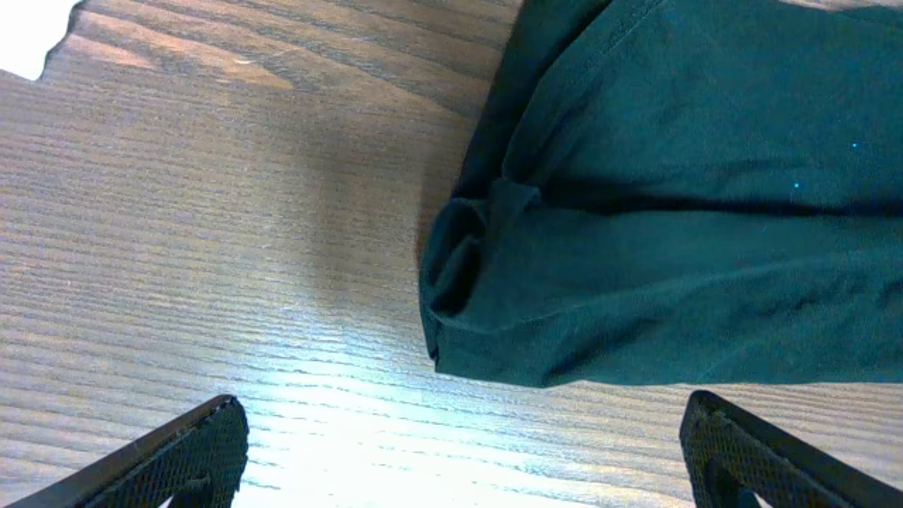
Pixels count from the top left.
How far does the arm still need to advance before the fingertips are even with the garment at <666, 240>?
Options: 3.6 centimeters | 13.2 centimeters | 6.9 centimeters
13.2 centimeters
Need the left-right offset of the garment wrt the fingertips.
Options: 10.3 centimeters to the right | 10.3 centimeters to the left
10.3 centimeters to the right
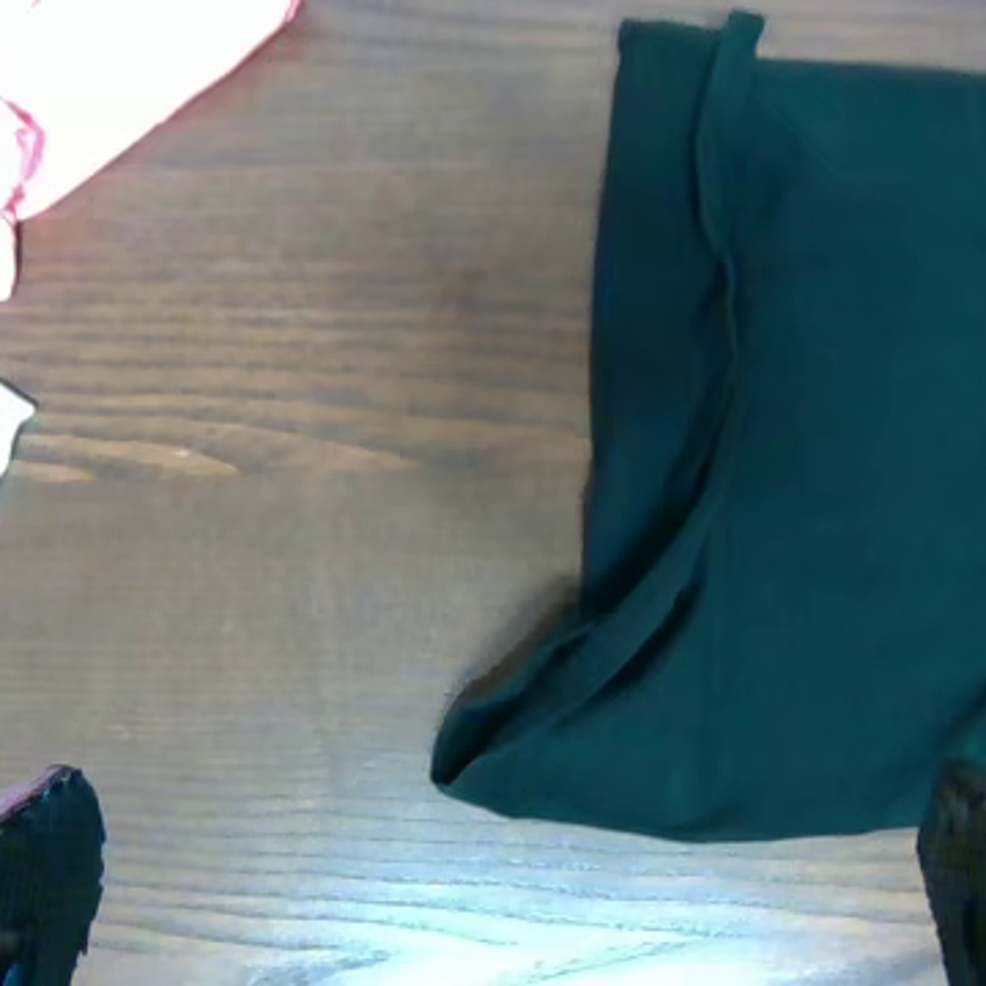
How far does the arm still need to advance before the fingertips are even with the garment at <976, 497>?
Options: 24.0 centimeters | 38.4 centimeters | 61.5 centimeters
24.0 centimeters
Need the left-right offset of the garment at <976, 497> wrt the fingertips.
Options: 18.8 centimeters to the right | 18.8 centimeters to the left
18.8 centimeters to the right
